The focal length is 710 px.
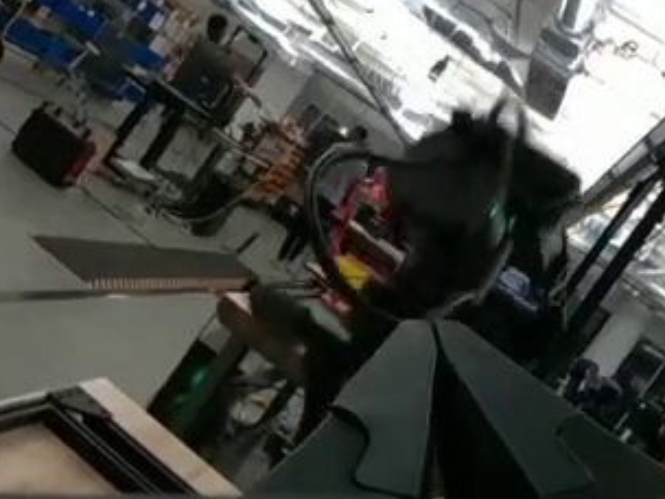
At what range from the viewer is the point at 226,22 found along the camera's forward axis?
18.892 ft

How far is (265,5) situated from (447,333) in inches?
234.37

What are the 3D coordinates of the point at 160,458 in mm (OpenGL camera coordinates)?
(-209, -256, -890)

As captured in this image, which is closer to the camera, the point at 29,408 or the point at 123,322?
the point at 29,408

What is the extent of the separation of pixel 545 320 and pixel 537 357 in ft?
0.101

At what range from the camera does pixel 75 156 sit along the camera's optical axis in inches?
202.23

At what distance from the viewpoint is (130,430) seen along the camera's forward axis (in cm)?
90.5

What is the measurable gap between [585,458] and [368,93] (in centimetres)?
575.4

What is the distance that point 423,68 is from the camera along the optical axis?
5.605 meters

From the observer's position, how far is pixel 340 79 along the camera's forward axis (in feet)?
18.832

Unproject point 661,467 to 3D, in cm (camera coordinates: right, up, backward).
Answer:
(3.0, -2.0, -6.3)

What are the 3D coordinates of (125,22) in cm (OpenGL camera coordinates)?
(-159.7, 176.4, -557.6)

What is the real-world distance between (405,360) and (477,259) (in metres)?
0.288

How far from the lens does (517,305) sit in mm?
390

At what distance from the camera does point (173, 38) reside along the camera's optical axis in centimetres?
571.5

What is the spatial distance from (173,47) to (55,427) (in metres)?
5.310

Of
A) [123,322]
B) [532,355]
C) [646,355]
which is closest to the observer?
[532,355]

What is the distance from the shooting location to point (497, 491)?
0.071 metres

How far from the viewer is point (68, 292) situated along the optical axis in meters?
3.727

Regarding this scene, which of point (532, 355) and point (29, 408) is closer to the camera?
point (532, 355)

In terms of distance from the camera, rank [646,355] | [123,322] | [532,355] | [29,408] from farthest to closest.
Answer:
[646,355], [123,322], [29,408], [532,355]

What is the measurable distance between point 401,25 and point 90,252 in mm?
2945
